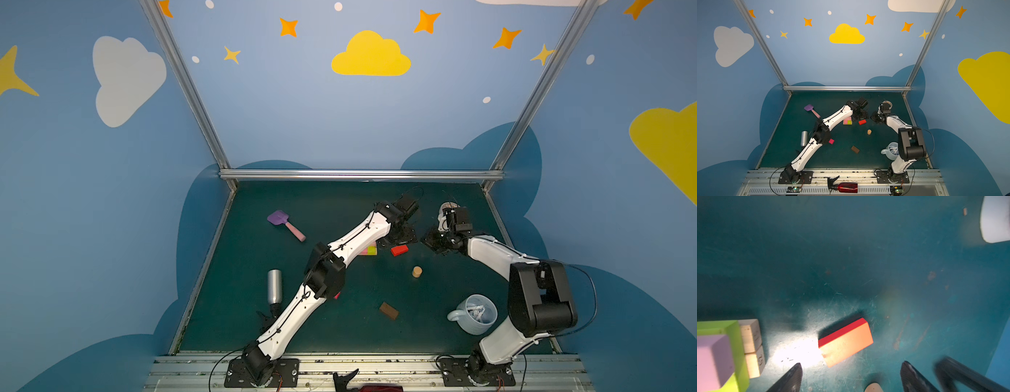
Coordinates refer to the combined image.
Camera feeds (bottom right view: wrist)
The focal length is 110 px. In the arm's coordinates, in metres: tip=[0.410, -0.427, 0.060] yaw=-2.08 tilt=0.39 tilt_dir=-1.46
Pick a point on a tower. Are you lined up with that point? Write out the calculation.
Tower: pixel (722, 357)
Spot straight below the gripper: (841, 343)
Gap right in the image ≈ -0.088 m
Gap up in the image ≈ 0.020 m (as if seen from straight overhead; perspective puts the point's pixel below the landing spot)
Image right, in the arm's axes = (cos(yaw), sin(yaw)) = (cos(-2.08), sin(-2.08)) = (-0.487, -0.873)
Image up, in the arm's axes = (-sin(yaw), cos(yaw)) = (0.873, -0.487)
Move = gap right × image right + gap up × image up = -0.088 × (-0.487, -0.873) + 0.020 × (0.873, -0.487) = (0.060, 0.067) m
Goal = tip + move = (0.410, -0.427) + (0.060, 0.067) = (0.470, -0.360) m
Distance to move = √(0.060² + 0.067²) = 0.090 m
Lined up (within 0.02 m)? 0.090 ≥ 0.02, so no
